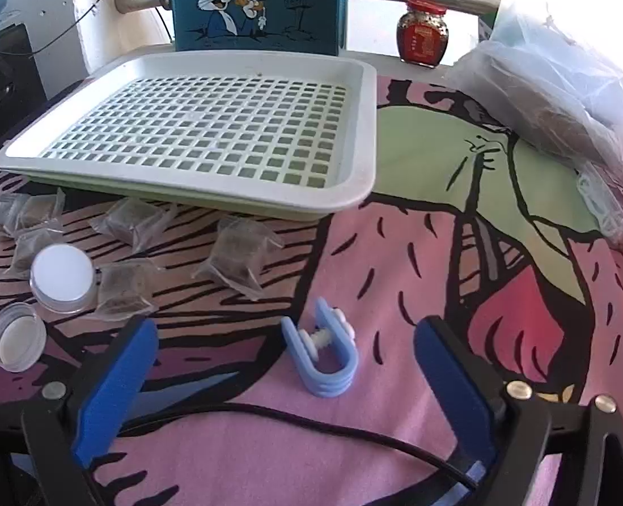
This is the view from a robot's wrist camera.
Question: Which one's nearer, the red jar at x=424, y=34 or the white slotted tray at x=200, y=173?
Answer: the white slotted tray

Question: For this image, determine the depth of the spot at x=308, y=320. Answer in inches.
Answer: 6.6 inches or so.

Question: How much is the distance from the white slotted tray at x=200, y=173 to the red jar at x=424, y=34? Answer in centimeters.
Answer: 42.9 centimeters or so.

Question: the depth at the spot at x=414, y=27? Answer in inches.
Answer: I'd estimate 16.4 inches.

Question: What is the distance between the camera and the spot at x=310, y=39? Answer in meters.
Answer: Close to 0.420 meters.

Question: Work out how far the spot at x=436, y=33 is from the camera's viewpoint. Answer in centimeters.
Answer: Looks like 41.2 centimeters.

